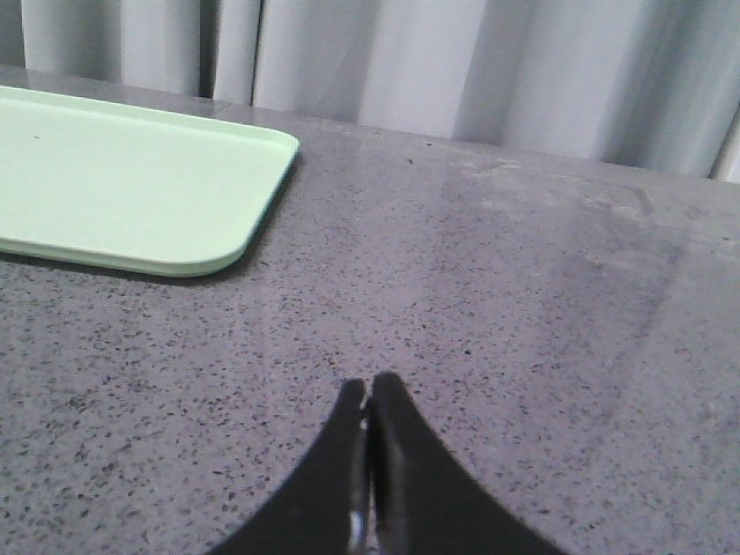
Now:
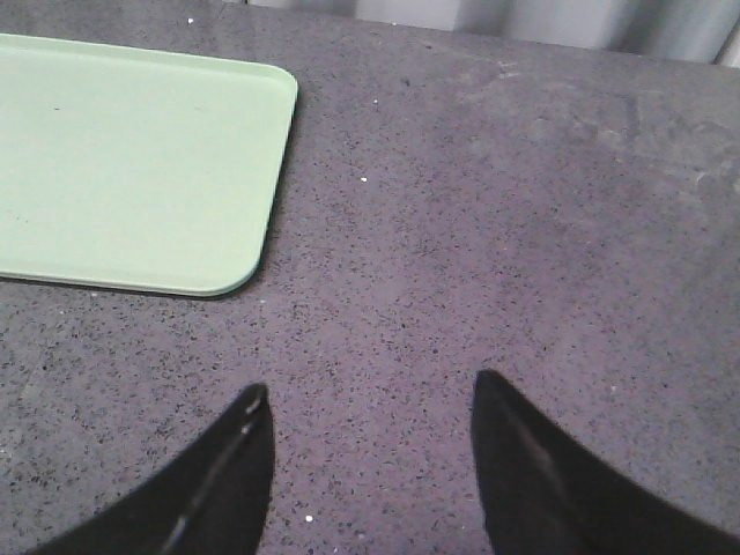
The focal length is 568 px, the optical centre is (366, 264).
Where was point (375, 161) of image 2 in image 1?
[380, 203]
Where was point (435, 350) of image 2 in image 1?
[467, 352]
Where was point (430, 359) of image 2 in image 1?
[463, 359]
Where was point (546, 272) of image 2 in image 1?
[590, 297]
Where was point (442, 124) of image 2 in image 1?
[449, 187]
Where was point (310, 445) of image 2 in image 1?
[298, 434]
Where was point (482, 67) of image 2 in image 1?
[484, 159]
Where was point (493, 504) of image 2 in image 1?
on the gripper
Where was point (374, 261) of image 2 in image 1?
[383, 271]
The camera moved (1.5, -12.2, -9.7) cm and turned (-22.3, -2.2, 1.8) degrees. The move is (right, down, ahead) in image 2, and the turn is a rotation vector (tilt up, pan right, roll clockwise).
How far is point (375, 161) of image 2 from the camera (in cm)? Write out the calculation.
Match in image 1: (380, 203)
Lens distortion: small
With the camera's turn undone = (380, 203) rotated by (22.3, 2.2, -1.8) degrees = (399, -45)
Shift in y = -45 - 161 = -206 px
Pixels from centre = -45 - 264 = -309 px
Depth = (focal length * move down - pixels from centre * move ahead) / shift = (568 * (-12.2) - (-309) * (-9.7)) / (-206) = (-6929.6 - 2997.3) / (-206) = -9926.9 / (-206) = 48.2 cm
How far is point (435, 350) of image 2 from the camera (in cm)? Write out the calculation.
Match in image 1: (467, 352)
Lens distortion: small
With the camera's turn undone = (467, 352) rotated by (22.3, 2.2, -1.8) degrees = (491, 124)
Shift in y = 124 - 350 = -226 px
Pixels from centre = 124 - 264 = -140 px
Depth = (focal length * move down - pixels from centre * move ahead) / shift = (568 * (-12.2) - (-140) * (-9.7)) / (-226) = (-6929.6 - 1358) / (-226) = -8287.6 / (-226) = 36.7 cm
